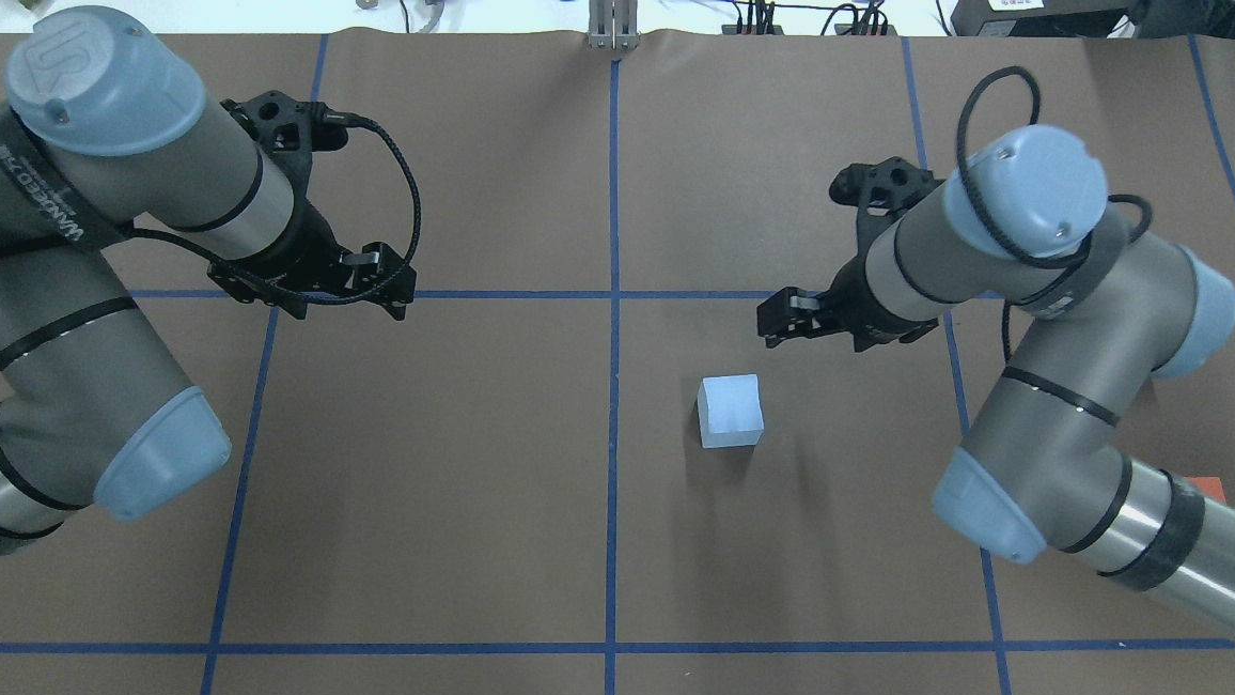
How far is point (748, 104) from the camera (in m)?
1.001
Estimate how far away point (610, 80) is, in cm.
101.7
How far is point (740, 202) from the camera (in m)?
0.947
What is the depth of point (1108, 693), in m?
0.749
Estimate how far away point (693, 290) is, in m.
0.902
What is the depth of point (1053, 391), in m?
0.466
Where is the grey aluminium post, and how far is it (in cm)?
(612, 25), 99.1 cm
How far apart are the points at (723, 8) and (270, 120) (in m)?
0.891
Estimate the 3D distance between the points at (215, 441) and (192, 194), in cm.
14.2
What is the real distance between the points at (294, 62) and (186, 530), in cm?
63.7
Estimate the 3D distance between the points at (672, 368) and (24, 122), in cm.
61.4
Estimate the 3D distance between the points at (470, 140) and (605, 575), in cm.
58.4
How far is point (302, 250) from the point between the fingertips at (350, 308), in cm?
15.4
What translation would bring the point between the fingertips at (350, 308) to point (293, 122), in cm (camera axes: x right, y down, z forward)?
1.2, -11.8, -14.0
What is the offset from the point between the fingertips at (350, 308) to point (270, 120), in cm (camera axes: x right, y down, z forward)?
-0.4, -11.9, -14.0
